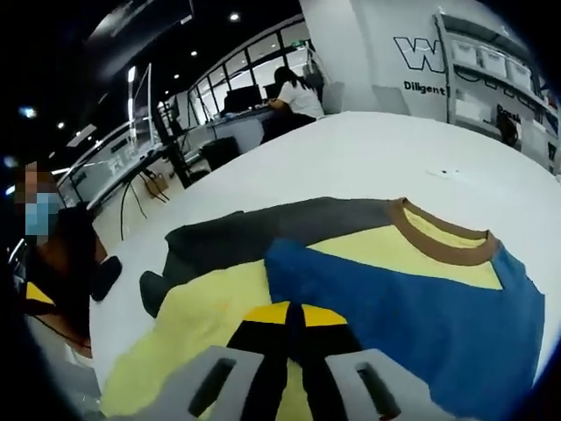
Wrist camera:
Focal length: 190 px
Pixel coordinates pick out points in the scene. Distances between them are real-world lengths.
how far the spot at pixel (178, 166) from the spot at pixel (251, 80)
about 4044 millimetres
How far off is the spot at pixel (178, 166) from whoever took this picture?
about 552 millimetres
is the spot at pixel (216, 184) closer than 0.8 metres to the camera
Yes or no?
yes
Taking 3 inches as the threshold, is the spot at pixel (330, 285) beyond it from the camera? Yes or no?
yes
